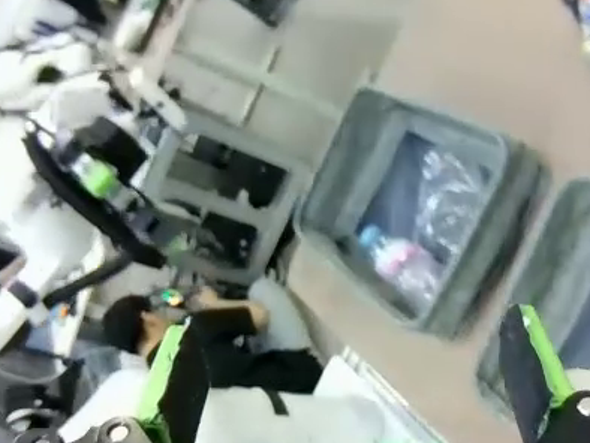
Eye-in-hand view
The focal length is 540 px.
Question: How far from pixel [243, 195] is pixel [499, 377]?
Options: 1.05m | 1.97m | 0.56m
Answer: 1.97m

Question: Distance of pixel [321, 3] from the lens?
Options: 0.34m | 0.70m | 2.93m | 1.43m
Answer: 2.93m

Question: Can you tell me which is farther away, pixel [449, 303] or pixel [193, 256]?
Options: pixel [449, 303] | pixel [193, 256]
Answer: pixel [193, 256]

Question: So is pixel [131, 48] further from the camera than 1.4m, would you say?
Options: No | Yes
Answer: Yes

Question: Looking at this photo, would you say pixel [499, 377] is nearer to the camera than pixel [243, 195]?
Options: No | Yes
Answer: Yes

